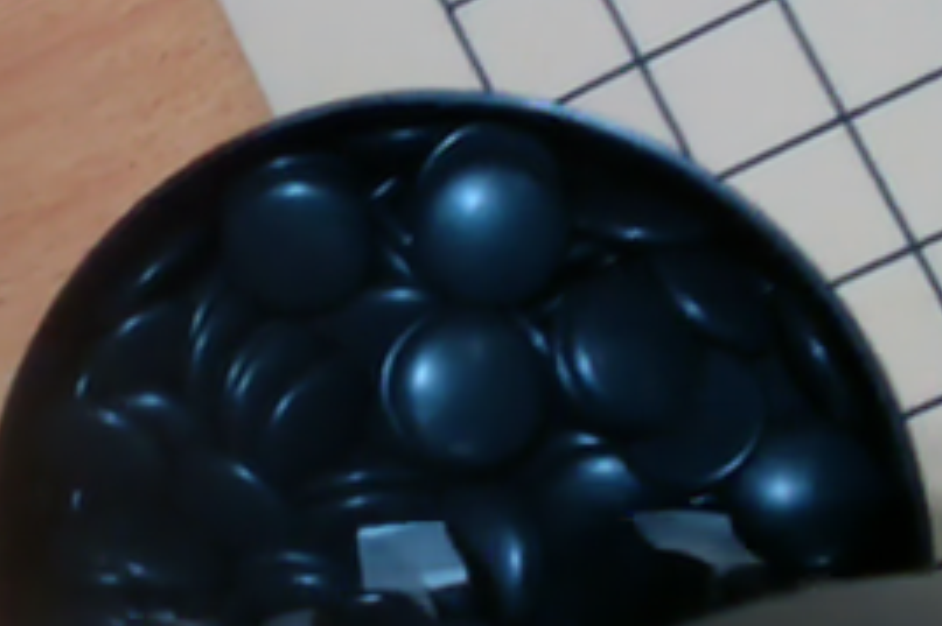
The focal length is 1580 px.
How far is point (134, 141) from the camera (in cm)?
27.7
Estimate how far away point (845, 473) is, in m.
0.211
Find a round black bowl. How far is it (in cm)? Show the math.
Position in the image: (113, 445)
Endpoints: (7, 400), (875, 368)
Size in the image = sqrt((875 - 7)^2 + (400 - 368)^2) = 869 px
Actual size: about 12.0 cm
Depth = focal length * actual size / size in the image = 1580 * 12.0 / 869 = 21.8 cm
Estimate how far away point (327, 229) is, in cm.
22.6
